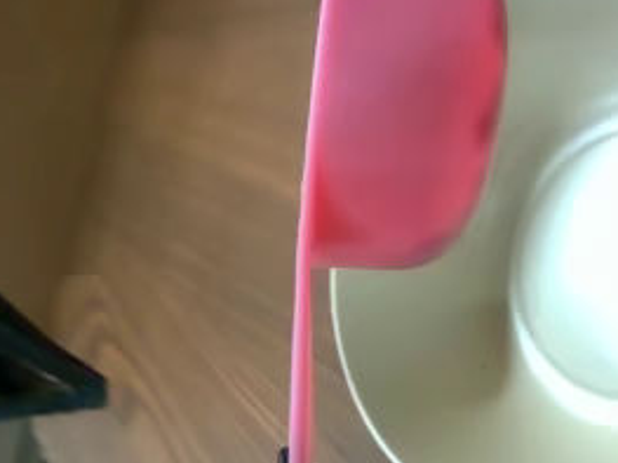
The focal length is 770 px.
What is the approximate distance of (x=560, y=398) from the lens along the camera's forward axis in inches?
10.36

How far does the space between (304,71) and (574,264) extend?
312 mm

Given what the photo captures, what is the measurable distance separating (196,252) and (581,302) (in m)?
0.419

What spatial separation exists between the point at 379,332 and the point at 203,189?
0.387 m

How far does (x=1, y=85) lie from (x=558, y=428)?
79.2 cm

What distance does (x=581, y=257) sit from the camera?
0.873 ft

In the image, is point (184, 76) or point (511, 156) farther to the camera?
point (184, 76)

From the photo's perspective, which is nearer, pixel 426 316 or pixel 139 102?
pixel 426 316

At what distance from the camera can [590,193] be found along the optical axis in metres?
0.265

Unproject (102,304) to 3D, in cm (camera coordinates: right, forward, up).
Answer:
(-22.3, 82.0, -7.9)

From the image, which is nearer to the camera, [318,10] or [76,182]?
[318,10]

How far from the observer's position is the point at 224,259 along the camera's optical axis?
23.39 inches

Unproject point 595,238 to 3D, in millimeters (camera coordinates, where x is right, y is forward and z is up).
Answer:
(98, 262, -2)

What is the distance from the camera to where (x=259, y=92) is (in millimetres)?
590

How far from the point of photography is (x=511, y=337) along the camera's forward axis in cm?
28.7

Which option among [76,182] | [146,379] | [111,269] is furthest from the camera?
[76,182]

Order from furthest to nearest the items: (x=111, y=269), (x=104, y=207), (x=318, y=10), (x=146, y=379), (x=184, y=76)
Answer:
1. (x=104, y=207)
2. (x=111, y=269)
3. (x=184, y=76)
4. (x=146, y=379)
5. (x=318, y=10)

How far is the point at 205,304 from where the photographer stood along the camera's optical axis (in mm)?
610

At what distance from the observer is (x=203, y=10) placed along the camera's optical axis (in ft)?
2.343

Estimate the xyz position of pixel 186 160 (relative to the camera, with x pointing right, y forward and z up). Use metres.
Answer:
(-0.110, 0.689, 0.063)

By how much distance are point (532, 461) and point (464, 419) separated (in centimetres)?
3.0

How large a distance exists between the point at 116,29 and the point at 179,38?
0.666 ft

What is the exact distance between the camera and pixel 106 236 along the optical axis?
840 millimetres
